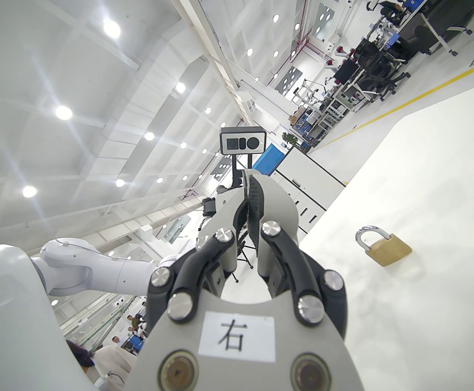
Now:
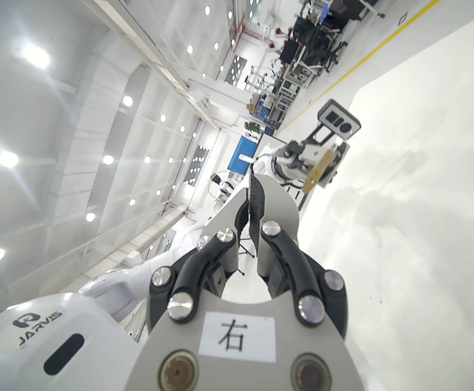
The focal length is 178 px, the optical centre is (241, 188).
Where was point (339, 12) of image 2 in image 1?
[408, 41]
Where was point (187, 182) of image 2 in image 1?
[214, 175]
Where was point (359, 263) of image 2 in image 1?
hidden
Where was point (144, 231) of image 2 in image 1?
[159, 211]
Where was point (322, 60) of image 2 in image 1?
[379, 87]
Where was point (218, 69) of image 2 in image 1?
[272, 76]
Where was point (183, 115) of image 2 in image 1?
[227, 112]
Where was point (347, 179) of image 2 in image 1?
[357, 222]
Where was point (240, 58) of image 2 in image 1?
[296, 70]
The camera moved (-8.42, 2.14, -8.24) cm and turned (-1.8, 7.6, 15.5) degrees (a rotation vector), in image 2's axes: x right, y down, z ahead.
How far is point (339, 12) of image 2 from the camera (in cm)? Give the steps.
In image 1: (408, 41)
Lens distortion: too large to triangulate
Depth ~ 302.2 cm
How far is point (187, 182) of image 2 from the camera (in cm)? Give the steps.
In image 1: (214, 175)
Lens distortion: small
Without the rotation = (214, 175) rotated by (1.8, -7.6, -15.5) degrees = (186, 180)
Parallax in y = 180 - 182 = -2 px, too small to triangulate
Depth ~ 650.1 cm
